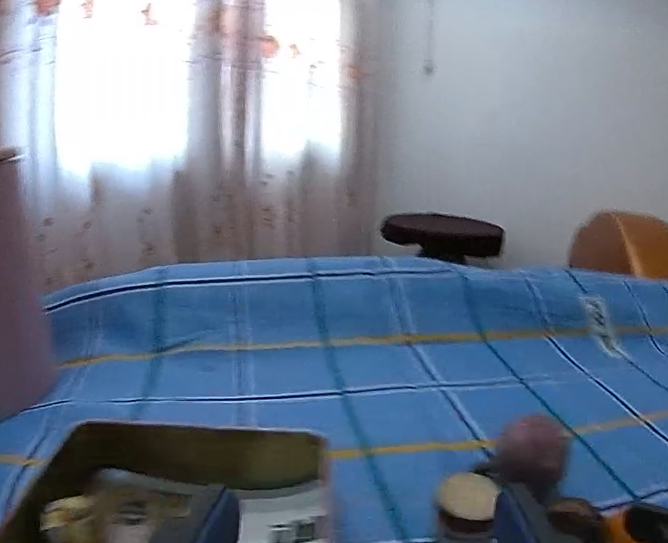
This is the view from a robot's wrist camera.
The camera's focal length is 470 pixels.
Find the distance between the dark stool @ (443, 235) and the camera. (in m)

The estimated depth of the dark stool @ (443, 235) from the camera is 2.091 m.

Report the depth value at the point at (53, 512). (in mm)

The range from the camera to the point at (53, 512) is 170 mm.

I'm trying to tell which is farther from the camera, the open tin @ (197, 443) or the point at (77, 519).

Of the open tin @ (197, 443) and the point at (77, 519), the one with the larger depth is the open tin @ (197, 443).

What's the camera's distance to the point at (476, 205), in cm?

Relative to the camera, the point at (476, 205) sits at a depth of 252.9 cm.

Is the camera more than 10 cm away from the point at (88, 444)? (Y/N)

Y.

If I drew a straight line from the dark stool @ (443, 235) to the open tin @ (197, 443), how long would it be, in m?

Measured in 3D, the distance from the dark stool @ (443, 235) to the open tin @ (197, 443) is 1.968 m.

